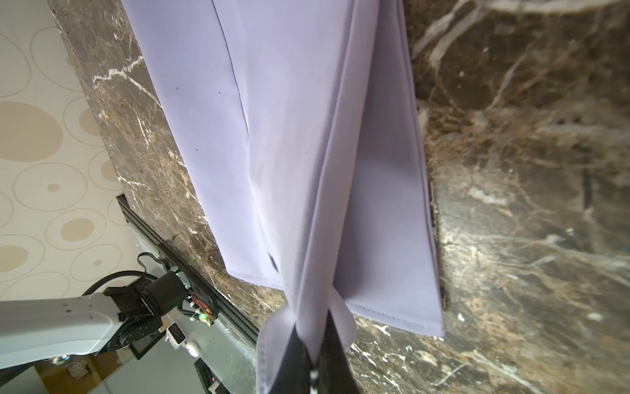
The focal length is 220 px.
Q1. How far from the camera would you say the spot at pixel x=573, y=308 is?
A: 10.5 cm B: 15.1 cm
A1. A: 10.5 cm

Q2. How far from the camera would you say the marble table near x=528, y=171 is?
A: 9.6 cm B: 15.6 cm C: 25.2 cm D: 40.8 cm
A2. A: 9.6 cm

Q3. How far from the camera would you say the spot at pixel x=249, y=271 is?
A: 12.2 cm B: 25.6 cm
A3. B: 25.6 cm

